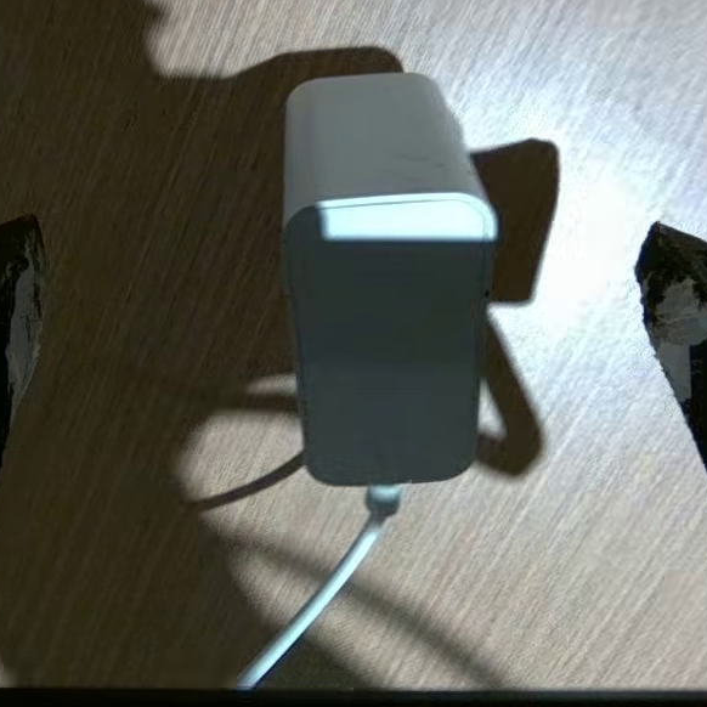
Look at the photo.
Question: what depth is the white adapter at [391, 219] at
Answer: 100 mm

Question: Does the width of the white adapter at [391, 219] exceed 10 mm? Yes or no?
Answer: yes

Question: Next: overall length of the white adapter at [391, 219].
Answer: 66 mm

